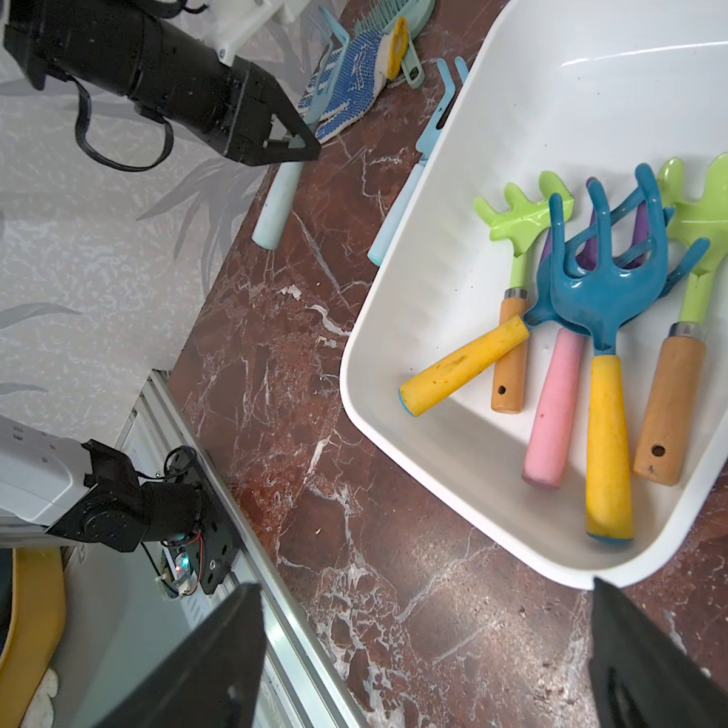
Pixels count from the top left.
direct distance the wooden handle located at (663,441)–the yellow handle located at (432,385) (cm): 14
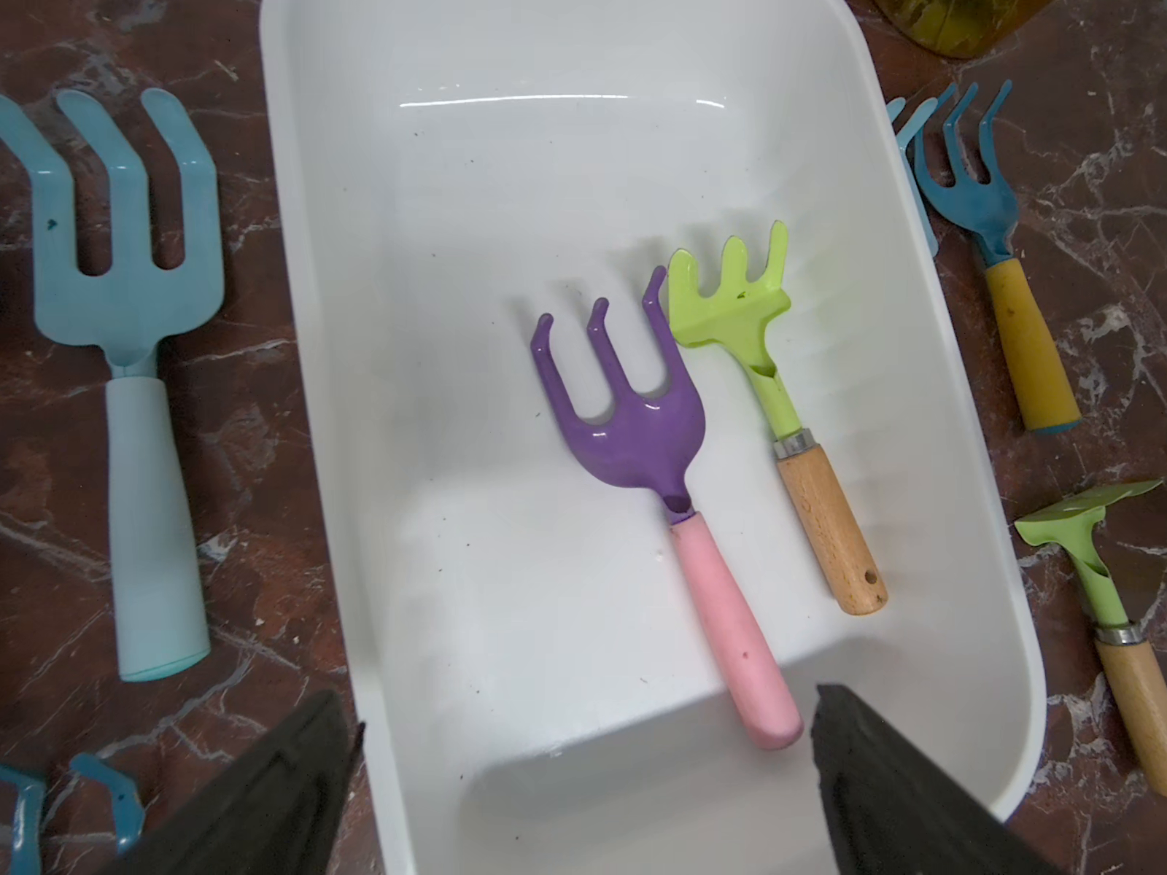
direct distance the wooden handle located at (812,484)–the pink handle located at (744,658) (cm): 8
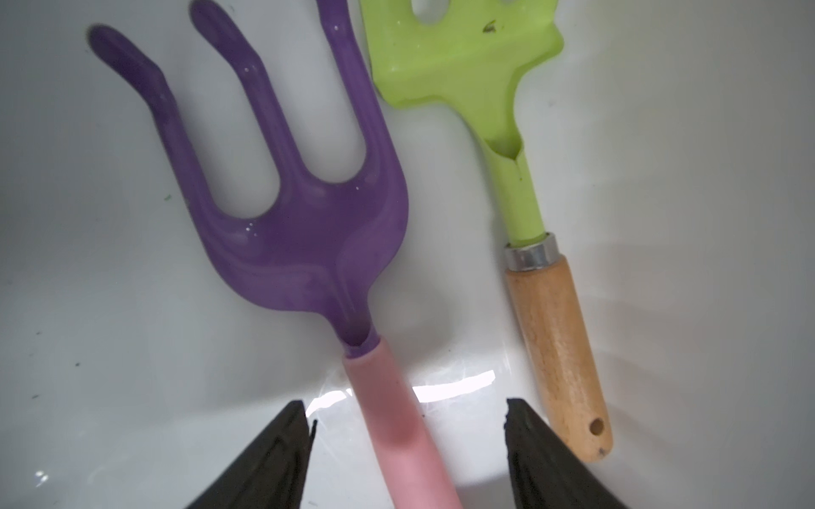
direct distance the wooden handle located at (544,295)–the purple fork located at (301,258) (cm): 9
